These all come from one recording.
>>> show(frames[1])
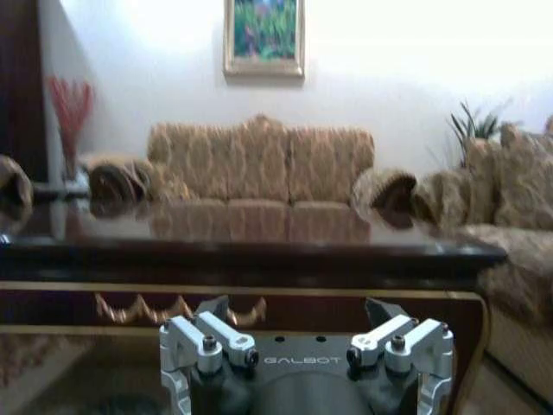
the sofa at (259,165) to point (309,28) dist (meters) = 1.16
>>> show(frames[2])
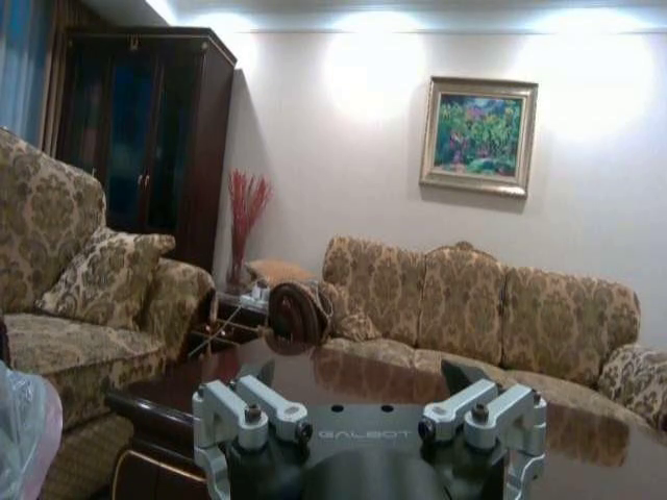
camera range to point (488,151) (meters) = 2.62
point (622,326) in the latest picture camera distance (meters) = 2.05
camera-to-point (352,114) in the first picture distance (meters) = 2.81
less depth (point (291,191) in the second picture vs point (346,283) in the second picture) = point (346,283) in the second picture
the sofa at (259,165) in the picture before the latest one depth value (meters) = 2.51
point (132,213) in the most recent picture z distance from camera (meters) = 2.92
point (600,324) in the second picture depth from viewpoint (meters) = 2.07
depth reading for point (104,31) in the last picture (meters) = 3.03
